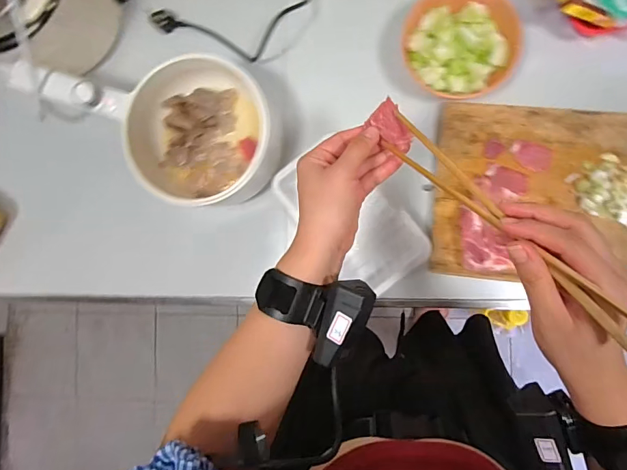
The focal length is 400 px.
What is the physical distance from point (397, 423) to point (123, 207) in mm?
571

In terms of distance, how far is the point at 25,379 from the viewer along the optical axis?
1558 millimetres

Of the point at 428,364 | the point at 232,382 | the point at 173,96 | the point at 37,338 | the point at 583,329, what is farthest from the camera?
the point at 37,338

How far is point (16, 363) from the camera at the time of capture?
154.8 centimetres

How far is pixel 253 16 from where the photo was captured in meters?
0.624

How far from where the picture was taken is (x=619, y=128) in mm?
484

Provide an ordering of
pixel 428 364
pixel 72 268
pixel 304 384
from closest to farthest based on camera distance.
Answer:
pixel 304 384, pixel 428 364, pixel 72 268

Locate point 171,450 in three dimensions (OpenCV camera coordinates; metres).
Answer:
(-0.097, 0.149, 0.301)

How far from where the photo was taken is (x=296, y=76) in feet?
1.972

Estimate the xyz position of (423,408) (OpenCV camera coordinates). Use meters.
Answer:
(0.110, 0.170, 0.398)

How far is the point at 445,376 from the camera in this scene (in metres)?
0.437

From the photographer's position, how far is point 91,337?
1507 mm

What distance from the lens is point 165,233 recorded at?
73.9cm

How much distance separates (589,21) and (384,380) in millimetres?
507

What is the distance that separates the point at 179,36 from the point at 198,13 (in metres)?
0.046

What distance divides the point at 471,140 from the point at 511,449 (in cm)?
36.9

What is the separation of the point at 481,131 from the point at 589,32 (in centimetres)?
19.0

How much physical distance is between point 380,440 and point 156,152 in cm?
47.5

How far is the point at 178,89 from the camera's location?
1.963 feet

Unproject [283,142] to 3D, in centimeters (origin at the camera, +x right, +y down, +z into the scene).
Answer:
(-4.1, -13.7, 58.8)

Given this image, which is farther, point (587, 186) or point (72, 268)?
point (72, 268)

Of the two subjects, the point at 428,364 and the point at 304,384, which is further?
the point at 428,364

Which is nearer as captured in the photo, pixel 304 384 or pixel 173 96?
pixel 304 384
